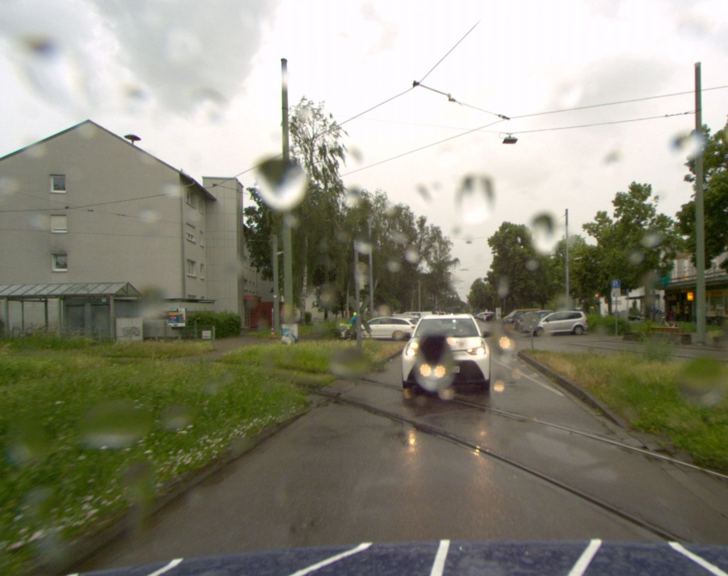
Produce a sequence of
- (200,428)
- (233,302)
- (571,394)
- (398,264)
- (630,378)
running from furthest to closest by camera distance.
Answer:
(398,264)
(233,302)
(571,394)
(630,378)
(200,428)

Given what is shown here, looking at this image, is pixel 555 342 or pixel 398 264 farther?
pixel 398 264

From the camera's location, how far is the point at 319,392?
954 cm

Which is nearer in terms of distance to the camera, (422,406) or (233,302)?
(422,406)

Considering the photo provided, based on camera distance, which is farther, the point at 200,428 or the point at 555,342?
the point at 555,342

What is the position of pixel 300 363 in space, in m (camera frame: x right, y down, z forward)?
(-1.75, 2.29, 13.83)

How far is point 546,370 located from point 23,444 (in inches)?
364

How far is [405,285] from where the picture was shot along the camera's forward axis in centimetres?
6306

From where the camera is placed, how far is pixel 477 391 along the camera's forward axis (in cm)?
872

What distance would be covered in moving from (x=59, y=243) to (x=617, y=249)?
42995mm

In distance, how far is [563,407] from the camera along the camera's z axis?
6948mm

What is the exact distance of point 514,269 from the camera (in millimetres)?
54833

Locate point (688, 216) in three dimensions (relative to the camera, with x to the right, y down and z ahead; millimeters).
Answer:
(16232, -3650, 19930)

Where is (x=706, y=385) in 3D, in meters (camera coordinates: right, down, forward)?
(5.18, 1.45, 5.85)

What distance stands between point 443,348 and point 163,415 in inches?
189

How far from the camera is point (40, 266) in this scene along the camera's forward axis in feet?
113

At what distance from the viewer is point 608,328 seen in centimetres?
2664

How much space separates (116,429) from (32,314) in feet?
112

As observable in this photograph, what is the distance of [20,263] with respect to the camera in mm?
34335

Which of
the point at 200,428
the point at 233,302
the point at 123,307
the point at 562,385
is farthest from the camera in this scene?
the point at 233,302

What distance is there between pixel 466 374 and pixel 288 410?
3061 mm

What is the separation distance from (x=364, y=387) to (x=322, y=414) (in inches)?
99.0

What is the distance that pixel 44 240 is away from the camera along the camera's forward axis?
3447cm
